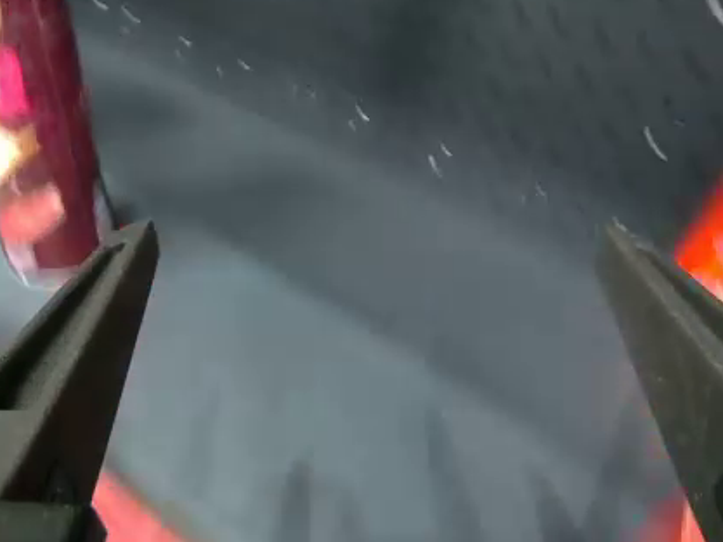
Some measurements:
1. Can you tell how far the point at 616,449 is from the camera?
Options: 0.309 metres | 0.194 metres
0.309 metres
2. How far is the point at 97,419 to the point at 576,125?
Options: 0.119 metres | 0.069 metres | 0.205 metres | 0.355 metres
0.355 metres
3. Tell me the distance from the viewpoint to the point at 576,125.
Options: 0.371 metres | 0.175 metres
0.371 metres
